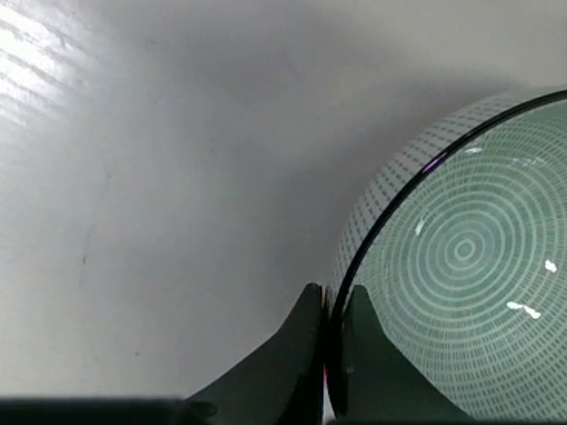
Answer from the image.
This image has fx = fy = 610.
The point at (119, 130) is at a depth of 0.158 metres.
The point at (566, 299) is at a depth of 0.175 metres.
The point at (151, 20) is at a depth of 0.148 metres.
The point at (140, 210) is at a depth of 0.168 metres.
The point at (529, 217) is at a depth of 0.174 metres.
The point at (224, 378) is at a depth of 0.091 metres.
